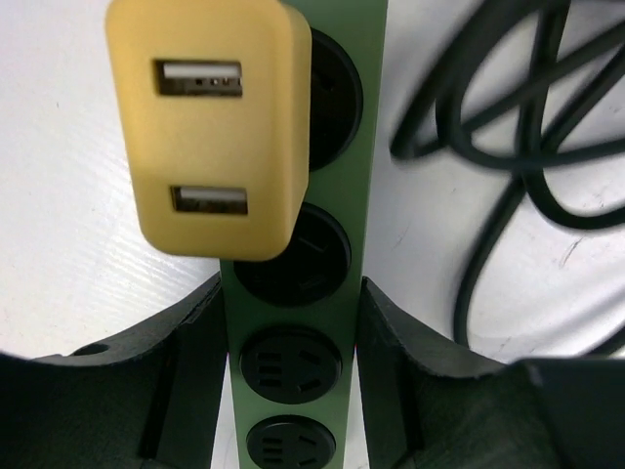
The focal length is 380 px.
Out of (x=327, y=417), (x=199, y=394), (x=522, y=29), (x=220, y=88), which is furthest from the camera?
(x=327, y=417)

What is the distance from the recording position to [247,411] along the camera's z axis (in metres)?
0.148

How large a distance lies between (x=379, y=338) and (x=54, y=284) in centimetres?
14.0

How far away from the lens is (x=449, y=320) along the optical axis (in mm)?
174

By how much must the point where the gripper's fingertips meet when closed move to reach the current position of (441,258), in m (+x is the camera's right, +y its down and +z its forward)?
(0.061, -0.009, 0.012)

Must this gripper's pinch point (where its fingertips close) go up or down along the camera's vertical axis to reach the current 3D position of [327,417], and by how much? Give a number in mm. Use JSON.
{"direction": "down", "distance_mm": 53}

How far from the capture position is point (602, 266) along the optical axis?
0.168 metres

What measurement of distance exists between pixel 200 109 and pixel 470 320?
156mm

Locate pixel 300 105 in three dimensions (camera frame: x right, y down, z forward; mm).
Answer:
(-2, -26, 75)

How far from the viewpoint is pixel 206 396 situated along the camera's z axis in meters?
0.104

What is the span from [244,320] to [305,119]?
73 mm

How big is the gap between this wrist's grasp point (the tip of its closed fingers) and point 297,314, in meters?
0.024

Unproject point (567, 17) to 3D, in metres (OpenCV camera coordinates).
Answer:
(0.086, -0.074, 0.126)

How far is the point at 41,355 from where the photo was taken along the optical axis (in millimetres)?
171

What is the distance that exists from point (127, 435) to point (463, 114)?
136mm

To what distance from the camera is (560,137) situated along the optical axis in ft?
0.452

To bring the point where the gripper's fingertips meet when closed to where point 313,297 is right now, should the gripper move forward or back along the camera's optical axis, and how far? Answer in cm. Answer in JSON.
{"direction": "back", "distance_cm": 3.1}

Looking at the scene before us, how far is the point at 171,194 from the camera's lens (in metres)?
0.072

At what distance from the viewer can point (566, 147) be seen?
0.144 meters

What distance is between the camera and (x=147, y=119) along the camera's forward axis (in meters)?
0.065

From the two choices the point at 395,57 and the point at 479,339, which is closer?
the point at 395,57

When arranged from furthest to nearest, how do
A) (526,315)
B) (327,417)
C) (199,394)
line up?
1. (526,315)
2. (327,417)
3. (199,394)

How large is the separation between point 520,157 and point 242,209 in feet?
0.331

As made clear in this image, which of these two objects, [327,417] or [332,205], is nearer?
[332,205]

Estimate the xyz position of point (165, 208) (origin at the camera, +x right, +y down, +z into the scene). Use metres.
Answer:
(-0.028, -0.005, 0.072)

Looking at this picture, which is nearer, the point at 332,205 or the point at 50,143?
the point at 332,205
